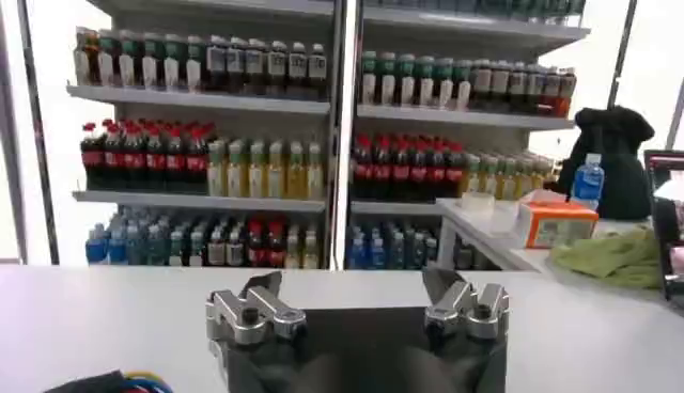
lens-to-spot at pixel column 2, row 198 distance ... 1.85 meters
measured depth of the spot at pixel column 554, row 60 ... 1.77 meters
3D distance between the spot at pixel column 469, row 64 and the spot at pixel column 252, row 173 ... 0.91 meters
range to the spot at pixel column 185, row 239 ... 1.35 meters
